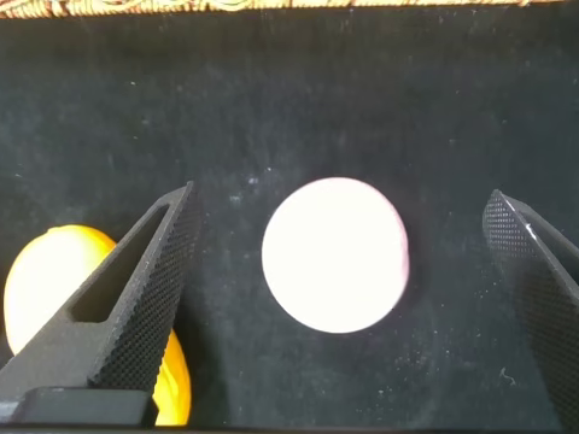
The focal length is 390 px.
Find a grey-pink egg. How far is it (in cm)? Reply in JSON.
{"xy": [335, 254], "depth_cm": 15.9}
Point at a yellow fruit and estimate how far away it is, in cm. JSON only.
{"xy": [47, 285], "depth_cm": 15.6}
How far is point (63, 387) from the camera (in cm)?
6.5
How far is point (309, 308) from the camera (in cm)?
16.2
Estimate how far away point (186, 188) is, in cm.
12.0
